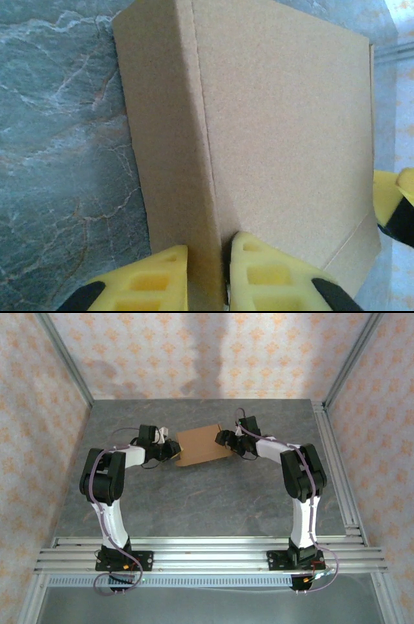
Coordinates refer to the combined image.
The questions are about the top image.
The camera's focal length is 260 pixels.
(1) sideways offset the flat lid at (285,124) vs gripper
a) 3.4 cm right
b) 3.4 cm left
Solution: a) 3.4 cm right
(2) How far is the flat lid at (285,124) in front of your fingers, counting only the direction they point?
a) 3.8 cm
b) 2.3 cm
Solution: a) 3.8 cm
